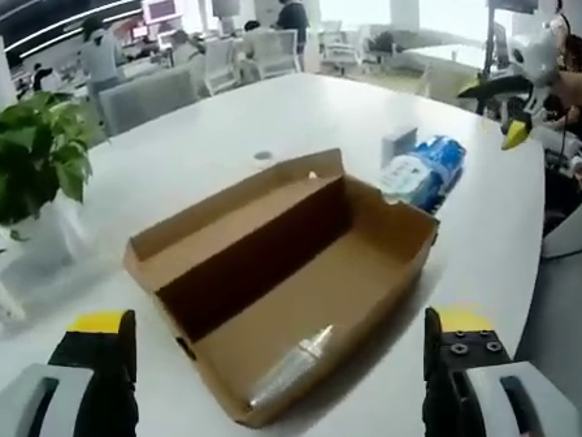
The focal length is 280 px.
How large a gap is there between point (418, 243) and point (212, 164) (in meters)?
0.467

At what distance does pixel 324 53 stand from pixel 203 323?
4419mm

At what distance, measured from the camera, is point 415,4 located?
11.266ft

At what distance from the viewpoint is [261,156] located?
0.610 metres

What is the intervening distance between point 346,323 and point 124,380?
0.274m

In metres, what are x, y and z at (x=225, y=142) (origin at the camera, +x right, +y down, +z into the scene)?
(-0.170, -0.197, 0.684)

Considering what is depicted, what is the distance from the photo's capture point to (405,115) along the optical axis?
2.476 ft

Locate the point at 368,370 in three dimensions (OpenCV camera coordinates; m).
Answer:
(0.085, 0.165, 0.258)

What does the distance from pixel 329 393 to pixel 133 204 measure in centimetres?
49.8

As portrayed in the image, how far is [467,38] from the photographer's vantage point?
3.187 metres

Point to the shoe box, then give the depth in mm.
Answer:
(283, 281), 355 mm

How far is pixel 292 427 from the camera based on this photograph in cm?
21.8

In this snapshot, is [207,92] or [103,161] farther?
[207,92]

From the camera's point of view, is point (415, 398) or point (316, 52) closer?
point (415, 398)

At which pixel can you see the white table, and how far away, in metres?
(225, 146), 0.668 metres

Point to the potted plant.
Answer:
(17, 171)

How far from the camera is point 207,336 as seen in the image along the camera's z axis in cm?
29.7

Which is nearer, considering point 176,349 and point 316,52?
point 176,349

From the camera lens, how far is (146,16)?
218.5 centimetres

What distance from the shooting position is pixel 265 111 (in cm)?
84.0
